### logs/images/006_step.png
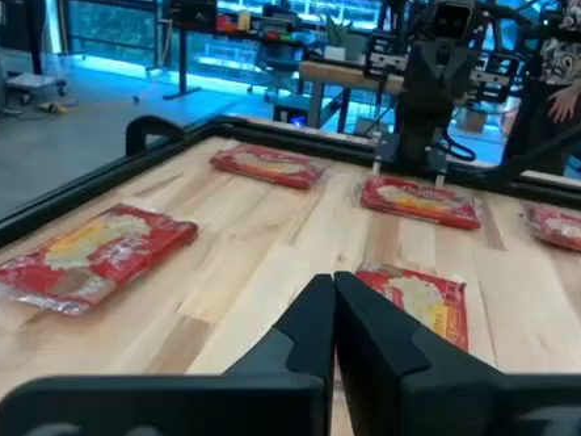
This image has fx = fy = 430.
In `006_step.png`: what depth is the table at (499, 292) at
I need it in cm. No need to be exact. 44 centimetres.
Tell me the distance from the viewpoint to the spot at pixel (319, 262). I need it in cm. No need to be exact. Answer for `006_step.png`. 46 centimetres.
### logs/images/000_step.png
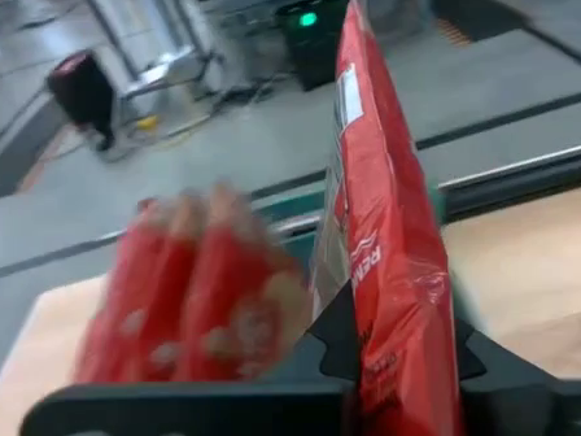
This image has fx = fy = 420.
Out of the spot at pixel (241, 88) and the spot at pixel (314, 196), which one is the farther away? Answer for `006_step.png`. The spot at pixel (241, 88).
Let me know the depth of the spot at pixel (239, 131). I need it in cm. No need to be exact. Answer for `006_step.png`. 80 centimetres.
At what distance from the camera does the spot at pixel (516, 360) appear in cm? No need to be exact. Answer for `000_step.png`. 6 centimetres.
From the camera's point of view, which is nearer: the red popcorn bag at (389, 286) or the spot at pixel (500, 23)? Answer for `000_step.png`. The red popcorn bag at (389, 286).
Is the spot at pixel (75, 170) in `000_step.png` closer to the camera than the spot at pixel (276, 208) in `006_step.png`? Nope.
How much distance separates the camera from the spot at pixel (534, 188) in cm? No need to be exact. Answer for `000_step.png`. 29 centimetres.
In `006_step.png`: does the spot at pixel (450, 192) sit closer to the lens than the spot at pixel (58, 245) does Nope.
